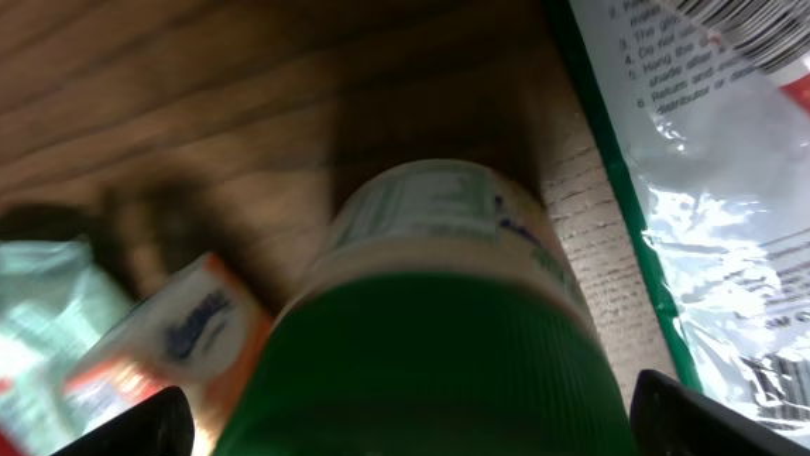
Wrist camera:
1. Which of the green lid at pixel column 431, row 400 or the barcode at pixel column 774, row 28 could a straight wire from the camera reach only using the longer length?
the barcode
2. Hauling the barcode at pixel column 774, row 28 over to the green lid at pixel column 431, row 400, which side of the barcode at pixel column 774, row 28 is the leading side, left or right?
left
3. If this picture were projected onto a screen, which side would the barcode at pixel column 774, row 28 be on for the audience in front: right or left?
right
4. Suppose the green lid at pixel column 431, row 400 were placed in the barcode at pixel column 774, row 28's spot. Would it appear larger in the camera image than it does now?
no
